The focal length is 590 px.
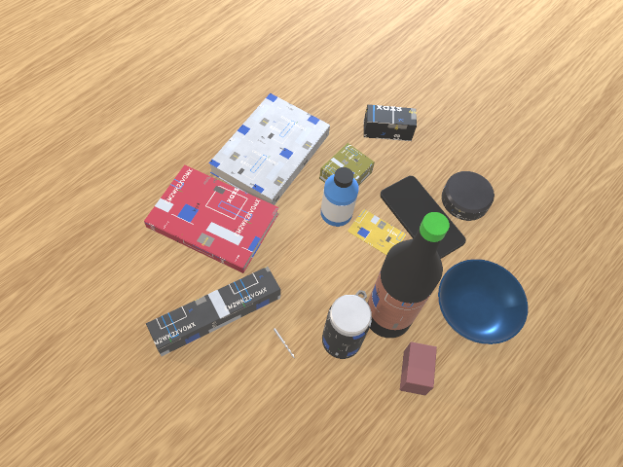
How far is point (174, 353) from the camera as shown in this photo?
0.88m

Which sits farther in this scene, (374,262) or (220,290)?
(374,262)

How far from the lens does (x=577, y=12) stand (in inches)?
50.63

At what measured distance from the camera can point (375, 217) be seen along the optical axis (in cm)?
100.9

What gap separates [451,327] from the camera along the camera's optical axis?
0.89 meters

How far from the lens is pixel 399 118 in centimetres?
105.5

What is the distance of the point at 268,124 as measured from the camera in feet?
3.45

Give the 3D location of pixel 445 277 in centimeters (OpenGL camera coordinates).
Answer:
(21.1, -7.0, -92.3)

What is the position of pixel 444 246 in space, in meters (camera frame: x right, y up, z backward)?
(0.222, -0.022, -0.982)

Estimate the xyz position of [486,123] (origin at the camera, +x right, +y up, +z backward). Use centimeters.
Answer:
(33.5, 21.2, -112.3)

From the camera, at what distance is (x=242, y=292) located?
88.9 cm

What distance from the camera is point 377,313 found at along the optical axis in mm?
856

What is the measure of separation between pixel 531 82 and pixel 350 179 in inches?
20.51

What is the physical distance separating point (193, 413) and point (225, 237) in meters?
0.28

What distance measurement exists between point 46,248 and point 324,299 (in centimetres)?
45.5

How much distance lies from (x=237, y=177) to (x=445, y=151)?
0.39m

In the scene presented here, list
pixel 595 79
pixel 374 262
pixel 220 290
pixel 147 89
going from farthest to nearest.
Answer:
1. pixel 595 79
2. pixel 147 89
3. pixel 374 262
4. pixel 220 290

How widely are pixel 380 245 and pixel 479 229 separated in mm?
179

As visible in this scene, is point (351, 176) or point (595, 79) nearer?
point (351, 176)

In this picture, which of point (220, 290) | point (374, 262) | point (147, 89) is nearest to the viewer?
point (220, 290)

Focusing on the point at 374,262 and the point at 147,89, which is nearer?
the point at 374,262

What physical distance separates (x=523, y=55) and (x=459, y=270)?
543 millimetres

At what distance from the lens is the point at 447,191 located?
1.00m
